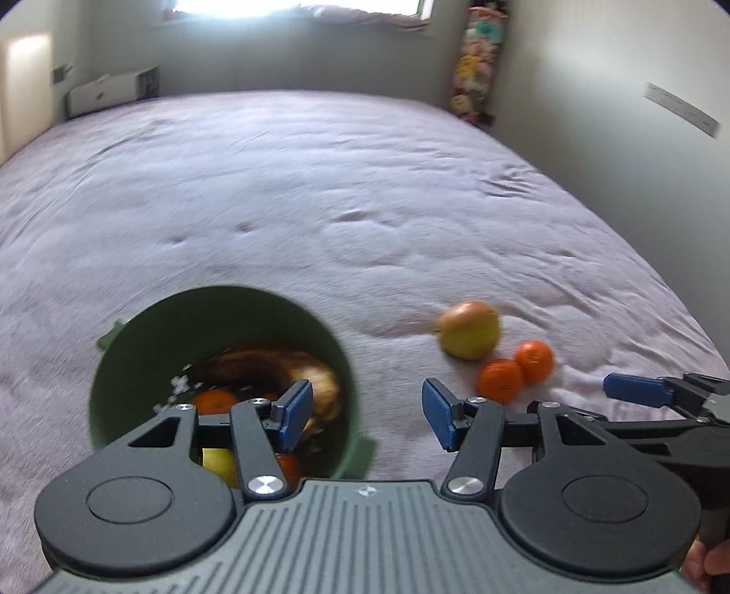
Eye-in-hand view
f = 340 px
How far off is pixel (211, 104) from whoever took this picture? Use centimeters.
Approx. 103.4 centimeters
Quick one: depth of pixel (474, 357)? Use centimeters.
Approx. 34.7 centimeters
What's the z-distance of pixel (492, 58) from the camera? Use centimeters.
Approx. 184.4 centimeters
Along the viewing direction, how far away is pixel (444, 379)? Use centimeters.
Approx. 33.7 centimeters
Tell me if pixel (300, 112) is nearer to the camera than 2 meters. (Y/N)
Y
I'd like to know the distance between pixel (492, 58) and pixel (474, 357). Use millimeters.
Approx. 2488 millimeters
